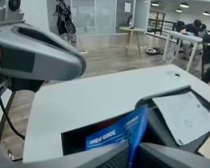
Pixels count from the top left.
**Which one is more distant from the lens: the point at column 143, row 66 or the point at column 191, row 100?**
The point at column 143, row 66

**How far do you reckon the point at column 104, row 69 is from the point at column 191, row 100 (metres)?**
2.10 m

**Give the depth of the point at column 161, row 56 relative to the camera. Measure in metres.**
2.74 m

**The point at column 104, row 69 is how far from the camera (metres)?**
2.23 m

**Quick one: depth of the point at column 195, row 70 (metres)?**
2.04 m

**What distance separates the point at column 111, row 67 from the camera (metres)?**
2.27 m

